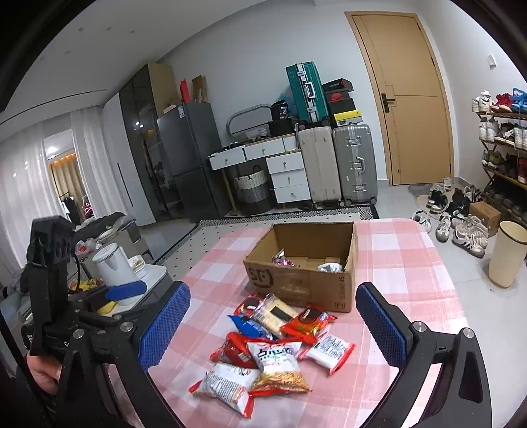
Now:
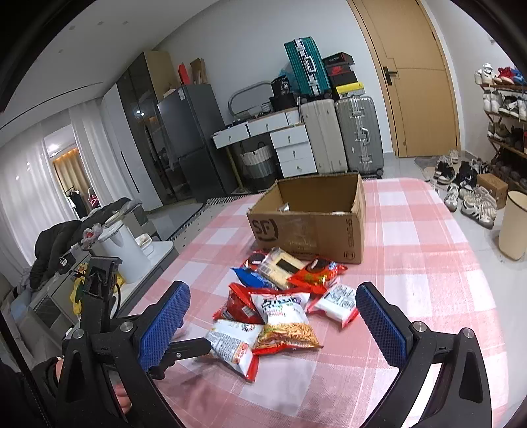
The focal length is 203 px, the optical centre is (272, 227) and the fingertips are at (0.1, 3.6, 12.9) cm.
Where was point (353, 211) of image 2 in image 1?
[346, 270]
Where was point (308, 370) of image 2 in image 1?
[298, 409]
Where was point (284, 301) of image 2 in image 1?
[278, 351]
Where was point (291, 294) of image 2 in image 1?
[284, 344]
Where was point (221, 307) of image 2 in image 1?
[218, 349]
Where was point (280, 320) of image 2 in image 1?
[274, 369]
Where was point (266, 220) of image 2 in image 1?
[262, 270]
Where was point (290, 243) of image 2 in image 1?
[284, 290]
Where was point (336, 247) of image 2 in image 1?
[328, 297]
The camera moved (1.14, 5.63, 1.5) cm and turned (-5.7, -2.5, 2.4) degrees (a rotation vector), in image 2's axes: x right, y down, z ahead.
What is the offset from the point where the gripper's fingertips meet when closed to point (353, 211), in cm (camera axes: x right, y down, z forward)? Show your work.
Match in image 1: (346, 270)
Lens distortion: too large to triangulate
Depth by eye: about 29.0 cm
Right of the camera: about 12.3 cm
Down from the camera: about -2.4 cm
From the fingertips = (right, down, depth) - fingertips = (12.3, -2.4, 29.0) - (0.1, 3.6, 12.9) = (12.2, -6.0, 16.1) cm
Between the fingers? no
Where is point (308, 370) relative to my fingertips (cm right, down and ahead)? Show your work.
Match in image 1: (298, 409)
Lens distortion: too large to triangulate
Depth by eye: about 20.8 cm
Right of the camera: about 4.5 cm
Down from the camera: about 18.1 cm
From the fingertips = (right, down, depth) - fingertips = (4.5, 18.1, 20.8) - (0.1, 3.6, 12.9) = (4.4, 14.5, 7.9) cm
Between the fingers? no
